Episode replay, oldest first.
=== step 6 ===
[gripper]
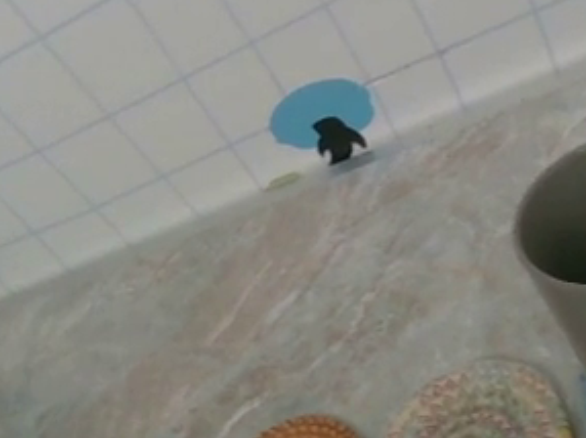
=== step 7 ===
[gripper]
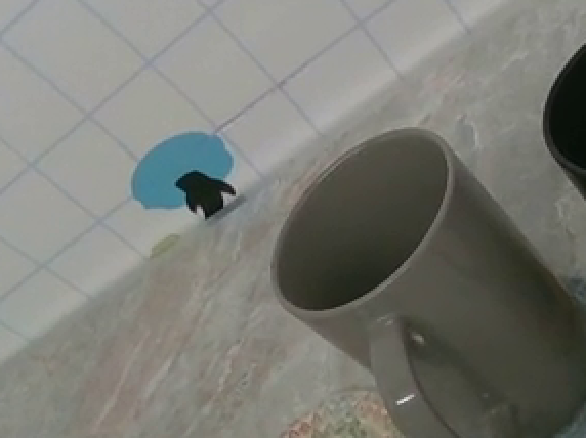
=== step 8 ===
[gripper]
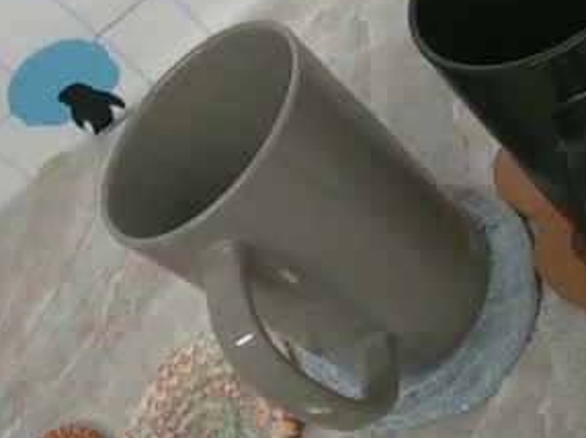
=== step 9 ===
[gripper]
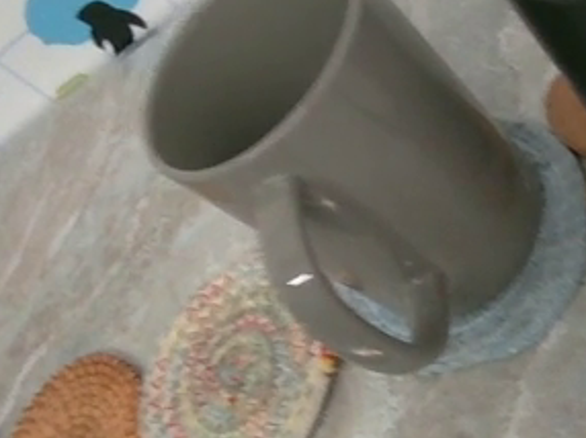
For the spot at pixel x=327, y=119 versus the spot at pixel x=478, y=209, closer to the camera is the spot at pixel x=327, y=119.
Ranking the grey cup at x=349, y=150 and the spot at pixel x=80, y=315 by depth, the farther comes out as the spot at pixel x=80, y=315.
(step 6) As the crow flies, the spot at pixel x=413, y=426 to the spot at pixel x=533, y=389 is 6.6 cm.
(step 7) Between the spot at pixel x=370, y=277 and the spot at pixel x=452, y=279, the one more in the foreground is the spot at pixel x=452, y=279.
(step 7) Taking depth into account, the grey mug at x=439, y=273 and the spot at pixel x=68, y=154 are 45.0 cm apart.
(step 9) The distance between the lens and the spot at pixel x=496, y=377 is 26.4 cm.
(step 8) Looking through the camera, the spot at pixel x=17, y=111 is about 61.6 cm away.
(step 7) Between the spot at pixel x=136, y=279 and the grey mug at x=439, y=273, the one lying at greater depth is the spot at pixel x=136, y=279.
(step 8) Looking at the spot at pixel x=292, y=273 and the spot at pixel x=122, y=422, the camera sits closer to the spot at pixel x=292, y=273.
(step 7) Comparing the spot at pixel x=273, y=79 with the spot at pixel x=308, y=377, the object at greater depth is the spot at pixel x=273, y=79.
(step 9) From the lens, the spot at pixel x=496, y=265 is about 26.1 cm away.
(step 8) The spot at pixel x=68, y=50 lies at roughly 58.3 cm from the camera.
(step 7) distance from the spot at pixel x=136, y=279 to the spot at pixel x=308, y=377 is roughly 25.6 cm
